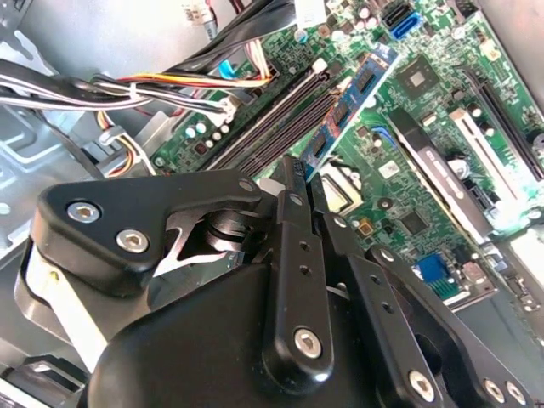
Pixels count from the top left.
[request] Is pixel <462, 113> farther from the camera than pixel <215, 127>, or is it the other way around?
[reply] Pixel <215, 127>.
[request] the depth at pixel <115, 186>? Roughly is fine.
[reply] 9 cm.
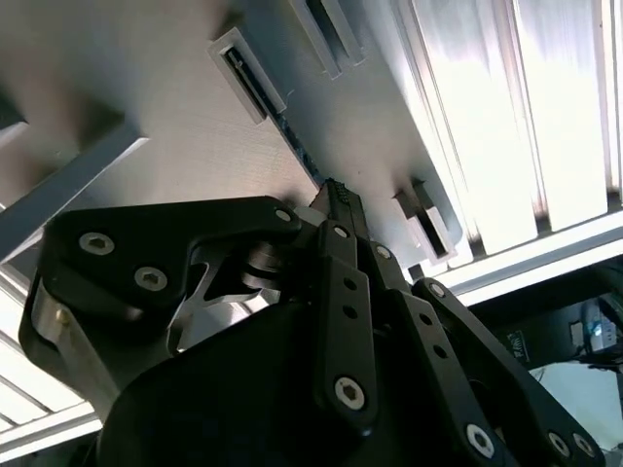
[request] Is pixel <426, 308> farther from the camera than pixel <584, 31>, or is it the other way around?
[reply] Pixel <584, 31>.
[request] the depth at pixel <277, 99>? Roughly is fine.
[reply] 15 cm.
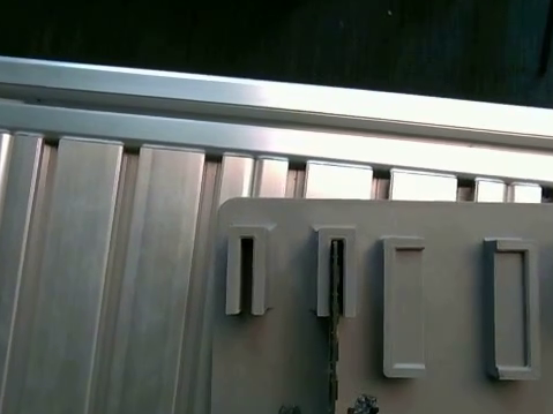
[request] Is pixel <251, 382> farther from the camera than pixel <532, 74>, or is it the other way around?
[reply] Pixel <532, 74>.
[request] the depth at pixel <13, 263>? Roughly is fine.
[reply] 21 cm.
